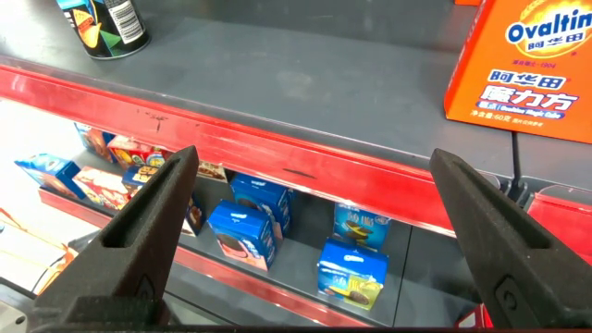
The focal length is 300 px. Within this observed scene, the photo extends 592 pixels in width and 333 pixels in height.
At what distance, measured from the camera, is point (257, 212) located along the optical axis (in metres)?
0.517

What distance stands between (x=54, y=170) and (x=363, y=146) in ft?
2.400

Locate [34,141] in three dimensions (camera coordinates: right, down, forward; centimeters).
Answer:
(-67.5, -6.3, 77.7)

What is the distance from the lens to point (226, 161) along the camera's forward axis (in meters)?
0.259

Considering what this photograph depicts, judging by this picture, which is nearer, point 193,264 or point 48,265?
point 193,264

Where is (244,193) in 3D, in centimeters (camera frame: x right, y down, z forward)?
(-8.9, 4.9, 53.6)

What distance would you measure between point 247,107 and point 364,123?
9.4 centimetres

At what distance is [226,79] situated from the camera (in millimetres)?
275

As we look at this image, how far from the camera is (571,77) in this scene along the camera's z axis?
17.0 cm

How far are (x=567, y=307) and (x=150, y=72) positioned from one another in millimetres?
325

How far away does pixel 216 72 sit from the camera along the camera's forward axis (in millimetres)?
283

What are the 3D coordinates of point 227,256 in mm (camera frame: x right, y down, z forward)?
(-133, 178, 593)

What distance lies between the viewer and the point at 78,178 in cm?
64.5

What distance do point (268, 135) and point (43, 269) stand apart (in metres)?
1.380

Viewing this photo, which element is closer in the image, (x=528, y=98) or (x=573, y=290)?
(x=573, y=290)

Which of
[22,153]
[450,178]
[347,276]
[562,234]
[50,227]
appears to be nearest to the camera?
[450,178]

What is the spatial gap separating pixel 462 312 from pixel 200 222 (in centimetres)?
51.4

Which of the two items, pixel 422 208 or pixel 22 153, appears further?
pixel 22 153

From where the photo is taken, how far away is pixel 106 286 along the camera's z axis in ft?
0.211

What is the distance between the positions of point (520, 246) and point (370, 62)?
233 millimetres

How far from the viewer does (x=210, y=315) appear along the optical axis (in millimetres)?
852

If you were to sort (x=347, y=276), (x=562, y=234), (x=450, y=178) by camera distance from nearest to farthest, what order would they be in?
(x=450, y=178)
(x=562, y=234)
(x=347, y=276)

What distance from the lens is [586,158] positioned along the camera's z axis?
18.8 centimetres
